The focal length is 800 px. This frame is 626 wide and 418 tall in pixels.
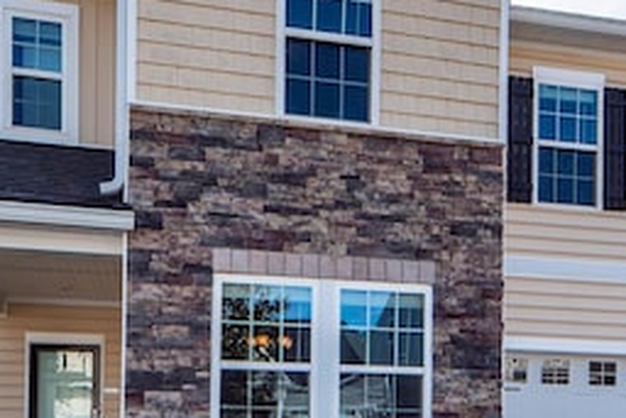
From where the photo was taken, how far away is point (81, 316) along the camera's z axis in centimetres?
1035

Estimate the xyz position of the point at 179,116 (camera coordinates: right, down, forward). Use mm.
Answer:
(-1169, -809, 6898)

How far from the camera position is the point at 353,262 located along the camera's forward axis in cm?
721

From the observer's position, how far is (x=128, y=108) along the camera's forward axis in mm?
6769

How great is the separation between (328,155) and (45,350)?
5.27 meters

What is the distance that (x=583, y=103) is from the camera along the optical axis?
9.90 metres

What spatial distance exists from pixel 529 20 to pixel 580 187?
211 cm

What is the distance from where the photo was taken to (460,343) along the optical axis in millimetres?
7460

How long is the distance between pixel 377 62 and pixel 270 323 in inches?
103

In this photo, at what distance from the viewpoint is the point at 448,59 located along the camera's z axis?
770 cm

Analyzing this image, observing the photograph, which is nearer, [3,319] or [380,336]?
[380,336]

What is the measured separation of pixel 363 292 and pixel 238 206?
138 cm

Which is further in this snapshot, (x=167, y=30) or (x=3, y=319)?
(x=3, y=319)

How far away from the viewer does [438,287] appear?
7.48 metres

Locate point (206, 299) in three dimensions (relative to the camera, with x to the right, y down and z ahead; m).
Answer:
(-0.92, 0.78, 6.82)

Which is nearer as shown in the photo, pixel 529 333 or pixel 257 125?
pixel 257 125

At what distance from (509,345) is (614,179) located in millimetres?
2430

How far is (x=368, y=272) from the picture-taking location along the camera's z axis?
23.8ft

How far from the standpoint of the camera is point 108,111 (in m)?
8.55

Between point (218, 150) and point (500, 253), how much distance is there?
2872 mm

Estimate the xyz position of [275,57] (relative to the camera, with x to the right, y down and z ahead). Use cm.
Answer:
(-35, -136, 717)
